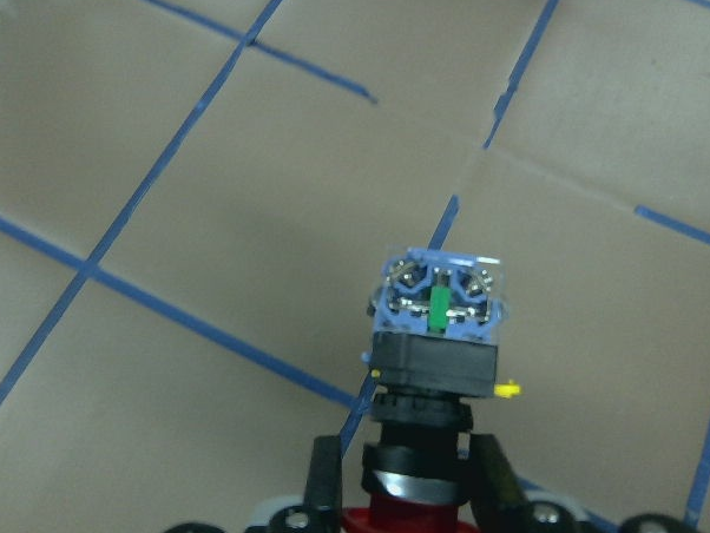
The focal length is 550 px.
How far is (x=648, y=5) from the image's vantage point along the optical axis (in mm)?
545

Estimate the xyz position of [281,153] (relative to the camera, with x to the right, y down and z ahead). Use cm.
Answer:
(-6.5, -9.9, 48.2)

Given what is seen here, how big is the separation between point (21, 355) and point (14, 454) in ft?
0.238

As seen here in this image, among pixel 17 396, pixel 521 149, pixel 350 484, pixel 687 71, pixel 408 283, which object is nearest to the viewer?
pixel 408 283

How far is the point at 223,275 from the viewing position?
0.441 m

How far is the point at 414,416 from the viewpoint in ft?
0.433

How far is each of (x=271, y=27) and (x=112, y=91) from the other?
16.2 cm

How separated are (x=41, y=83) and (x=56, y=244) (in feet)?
0.556

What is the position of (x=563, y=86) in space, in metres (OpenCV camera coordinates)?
(0.195, -0.168, 0.508)

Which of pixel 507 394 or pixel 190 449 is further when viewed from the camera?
pixel 190 449

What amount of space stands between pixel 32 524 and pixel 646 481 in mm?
431

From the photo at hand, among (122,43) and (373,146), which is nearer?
(373,146)

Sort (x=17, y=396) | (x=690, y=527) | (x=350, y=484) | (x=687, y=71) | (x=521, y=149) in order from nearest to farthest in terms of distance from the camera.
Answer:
(x=690, y=527)
(x=350, y=484)
(x=17, y=396)
(x=521, y=149)
(x=687, y=71)

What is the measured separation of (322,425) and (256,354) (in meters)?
0.073

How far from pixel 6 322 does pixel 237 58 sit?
304 mm

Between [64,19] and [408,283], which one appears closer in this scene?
[408,283]

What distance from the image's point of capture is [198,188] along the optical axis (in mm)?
470

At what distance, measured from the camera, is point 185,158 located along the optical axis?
18.91 inches

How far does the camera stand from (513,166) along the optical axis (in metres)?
0.477

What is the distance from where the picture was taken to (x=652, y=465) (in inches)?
15.28

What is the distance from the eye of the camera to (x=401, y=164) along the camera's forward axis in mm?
478

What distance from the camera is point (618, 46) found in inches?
20.67

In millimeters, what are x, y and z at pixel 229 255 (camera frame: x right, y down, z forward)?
(-102, -9, 447)
